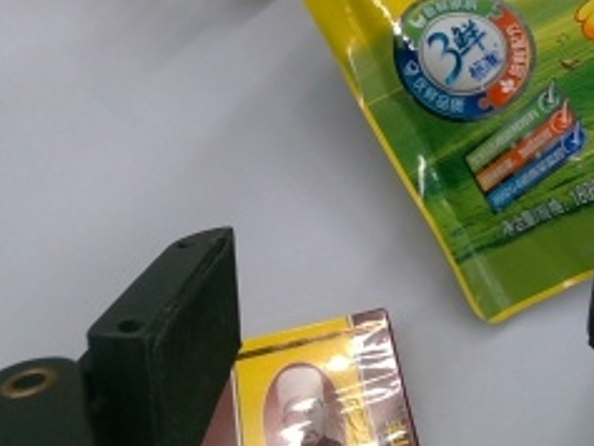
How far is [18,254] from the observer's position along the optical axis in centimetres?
22.0

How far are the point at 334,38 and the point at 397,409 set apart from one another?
11.2 centimetres

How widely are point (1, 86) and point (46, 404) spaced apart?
0.815 feet

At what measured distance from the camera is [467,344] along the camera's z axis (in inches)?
6.64

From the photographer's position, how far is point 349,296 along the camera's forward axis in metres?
0.184

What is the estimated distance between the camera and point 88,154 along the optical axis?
23.9 cm

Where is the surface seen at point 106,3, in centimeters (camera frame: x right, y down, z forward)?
(-9.5, -11.1, 28.7)

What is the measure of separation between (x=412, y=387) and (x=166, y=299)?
0.113 m

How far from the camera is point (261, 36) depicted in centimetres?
25.5

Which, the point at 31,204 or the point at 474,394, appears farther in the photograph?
the point at 31,204

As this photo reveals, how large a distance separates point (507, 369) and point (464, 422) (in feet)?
0.070

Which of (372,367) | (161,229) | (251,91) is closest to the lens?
(372,367)

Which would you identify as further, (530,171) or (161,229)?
(161,229)

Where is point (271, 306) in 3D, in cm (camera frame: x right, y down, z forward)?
(-0.8, 2.9, 18.8)

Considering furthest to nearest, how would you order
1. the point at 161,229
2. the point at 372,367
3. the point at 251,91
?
the point at 251,91 → the point at 161,229 → the point at 372,367

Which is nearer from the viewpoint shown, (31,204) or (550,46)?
(550,46)

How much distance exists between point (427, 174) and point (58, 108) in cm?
17.5

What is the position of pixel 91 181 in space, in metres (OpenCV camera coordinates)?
(-0.083, -0.017, 0.231)

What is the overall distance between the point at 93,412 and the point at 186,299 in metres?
0.018

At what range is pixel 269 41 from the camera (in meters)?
0.252

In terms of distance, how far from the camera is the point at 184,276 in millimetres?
81

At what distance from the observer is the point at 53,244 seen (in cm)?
21.9

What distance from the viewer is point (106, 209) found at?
0.731 feet
